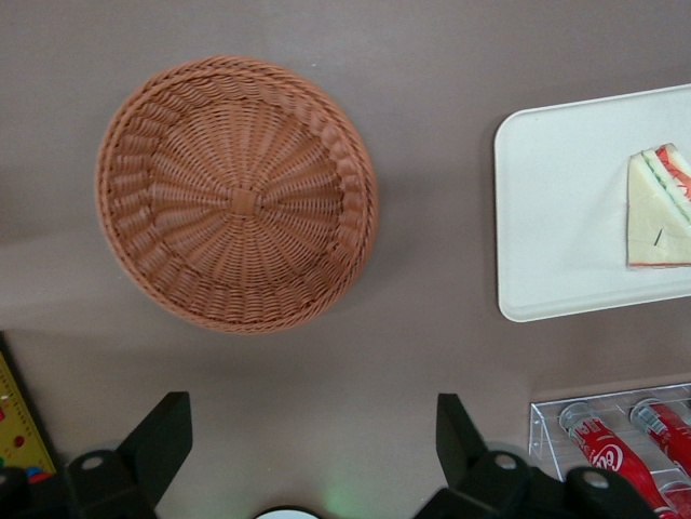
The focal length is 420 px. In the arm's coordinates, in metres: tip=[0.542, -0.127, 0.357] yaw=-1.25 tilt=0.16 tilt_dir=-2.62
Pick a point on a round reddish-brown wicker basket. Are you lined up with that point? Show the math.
Round reddish-brown wicker basket: pixel (235, 184)
Spot straight below the gripper: (326, 217)
Offset right in the image ≈ -0.102 m
Offset up in the image ≈ 0.039 m
Image right, in the arm's axes = (cos(yaw), sin(yaw)) = (cos(-1.25), sin(-1.25)) = (0.315, -0.949)
Image up, in the arm's axes = (-sin(yaw), cos(yaw)) = (0.949, 0.315)
Move = offset right * image right + offset up * image up = -0.102 * (0.315, -0.949) + 0.039 * (0.949, 0.315) = (0.005, 0.109) m
Goal = tip + move = (0.542, -0.127) + (0.005, 0.109) = (0.547, -0.018) m
Length of the move = sqrt(0.005^2 + 0.109^2) = 0.109 m
Lined up (within 0.02 m)? 0.109 >= 0.02, so no
